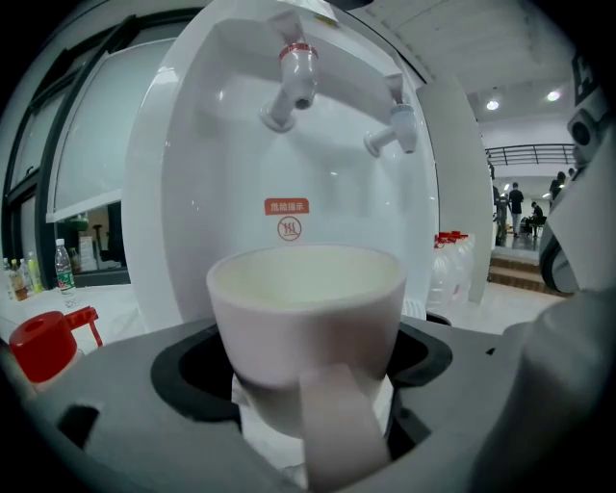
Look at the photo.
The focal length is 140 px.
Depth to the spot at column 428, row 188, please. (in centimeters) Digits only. 14.1
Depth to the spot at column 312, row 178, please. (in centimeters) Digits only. 10.1
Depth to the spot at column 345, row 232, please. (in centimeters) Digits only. 11.7
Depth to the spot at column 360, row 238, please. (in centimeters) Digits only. 12.5
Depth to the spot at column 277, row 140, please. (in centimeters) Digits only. 10.2
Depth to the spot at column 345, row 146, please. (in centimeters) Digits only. 11.0
